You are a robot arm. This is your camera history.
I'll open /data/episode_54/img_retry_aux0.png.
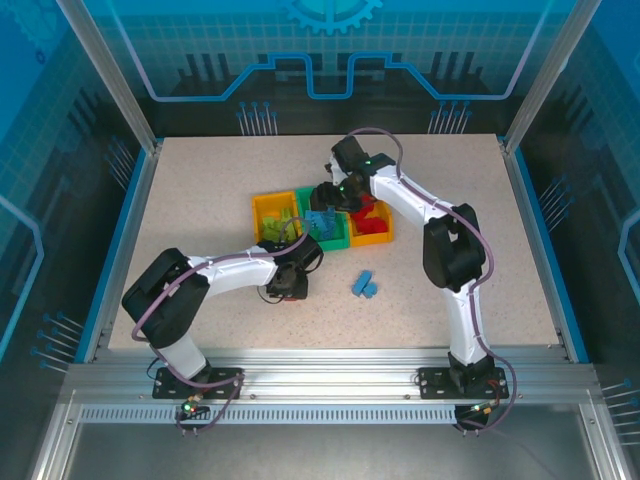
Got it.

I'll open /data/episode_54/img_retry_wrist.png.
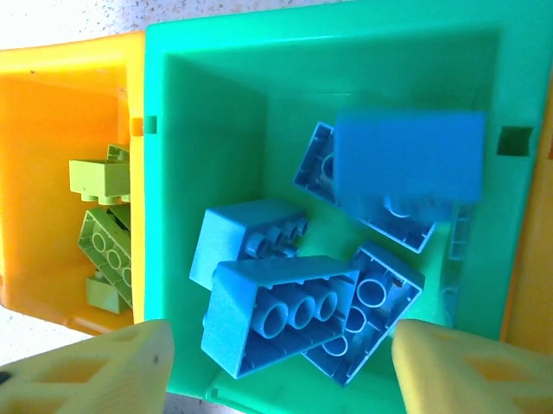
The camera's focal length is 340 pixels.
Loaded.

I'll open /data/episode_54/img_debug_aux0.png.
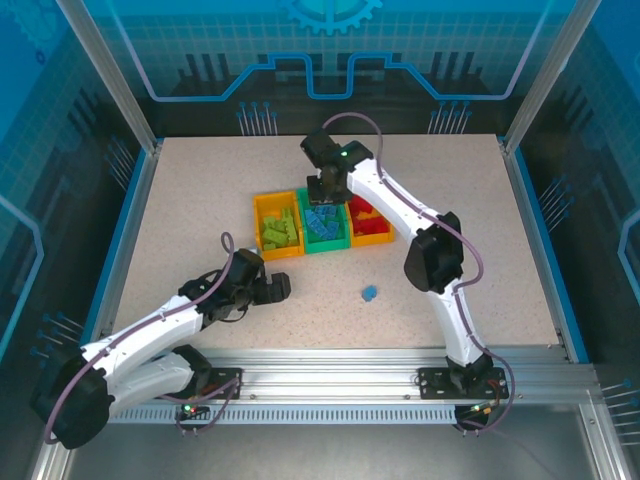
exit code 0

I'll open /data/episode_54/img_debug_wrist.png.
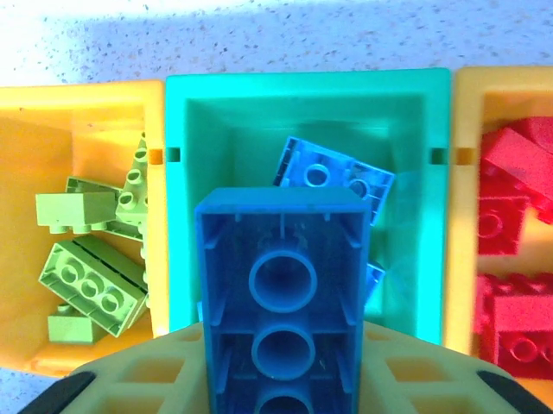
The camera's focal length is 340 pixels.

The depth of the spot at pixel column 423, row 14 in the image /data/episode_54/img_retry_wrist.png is 0.08 m.
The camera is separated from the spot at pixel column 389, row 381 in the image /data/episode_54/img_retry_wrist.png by 0.17 m.
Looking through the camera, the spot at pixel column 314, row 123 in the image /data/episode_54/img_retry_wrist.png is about 0.17 m away.
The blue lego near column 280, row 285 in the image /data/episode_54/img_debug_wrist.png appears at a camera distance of 0.08 m.
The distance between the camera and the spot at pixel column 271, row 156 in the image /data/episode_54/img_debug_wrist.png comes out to 0.22 m.
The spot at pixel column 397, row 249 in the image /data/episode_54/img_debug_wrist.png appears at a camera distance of 0.17 m.
